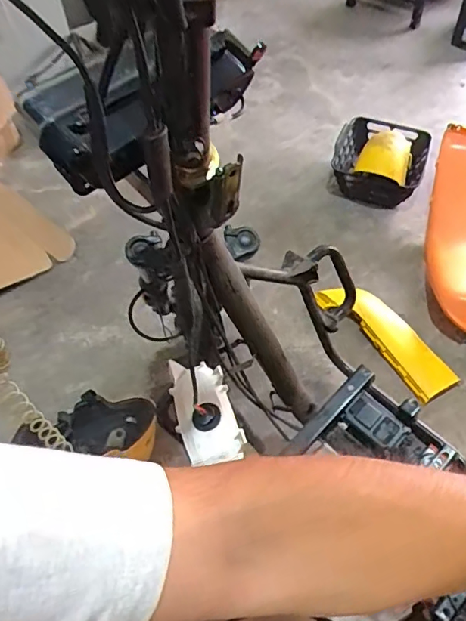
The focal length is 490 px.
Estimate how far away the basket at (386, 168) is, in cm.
155.5
